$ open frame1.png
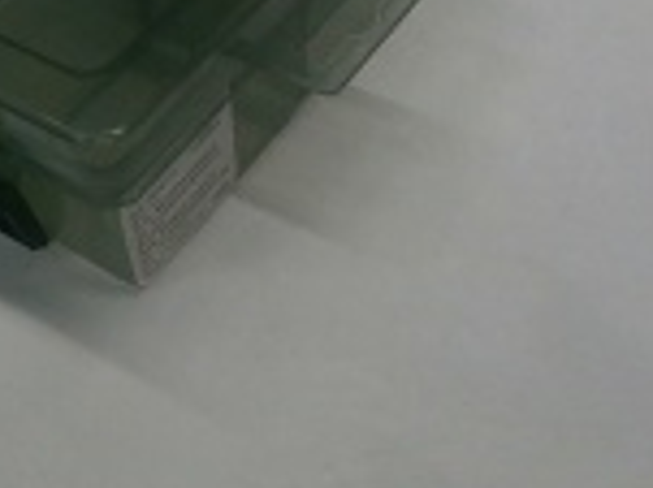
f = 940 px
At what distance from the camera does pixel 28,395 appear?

about 18.3 centimeters

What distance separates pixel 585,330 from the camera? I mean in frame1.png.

about 19.5 centimeters

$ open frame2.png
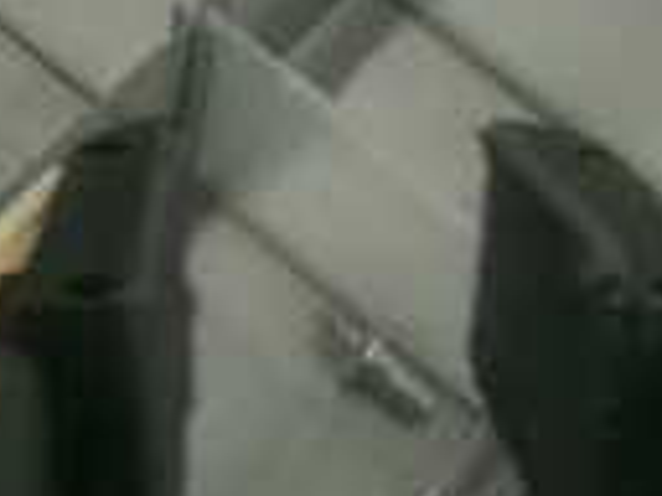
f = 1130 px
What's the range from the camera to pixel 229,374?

about 16.1 centimeters

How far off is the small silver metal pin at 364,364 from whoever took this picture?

about 16.5 centimeters

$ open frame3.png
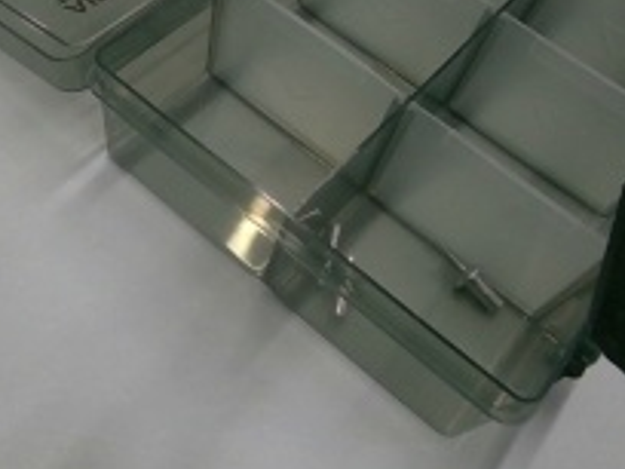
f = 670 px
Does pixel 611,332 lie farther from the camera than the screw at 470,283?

nope

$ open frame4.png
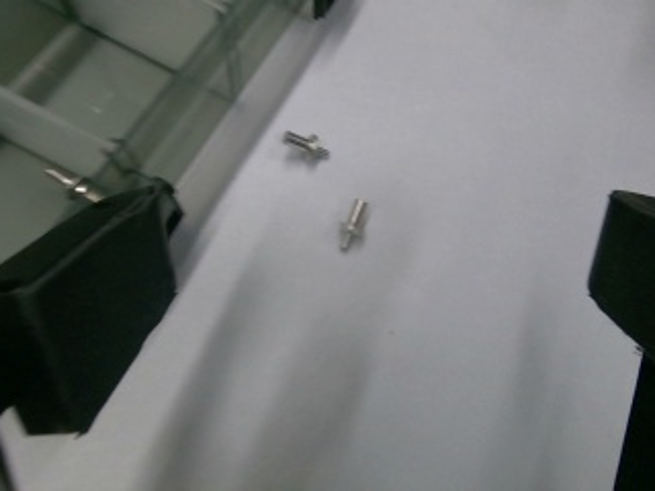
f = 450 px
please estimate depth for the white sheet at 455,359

about 14.1 centimeters

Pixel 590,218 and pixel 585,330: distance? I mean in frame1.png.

about 2.8 centimeters

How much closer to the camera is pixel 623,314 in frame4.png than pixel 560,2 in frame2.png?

9.0 centimeters

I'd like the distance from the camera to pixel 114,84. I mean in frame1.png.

about 16.6 centimeters

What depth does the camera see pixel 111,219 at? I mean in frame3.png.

about 18.5 centimeters

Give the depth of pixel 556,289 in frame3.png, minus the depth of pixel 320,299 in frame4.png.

4.2 centimeters

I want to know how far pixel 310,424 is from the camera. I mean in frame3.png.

about 17.0 centimeters

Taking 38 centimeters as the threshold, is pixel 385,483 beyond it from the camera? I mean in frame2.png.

nope

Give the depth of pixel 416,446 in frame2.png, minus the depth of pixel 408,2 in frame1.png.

-3.6 centimeters

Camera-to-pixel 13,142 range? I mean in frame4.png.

about 14.6 centimeters

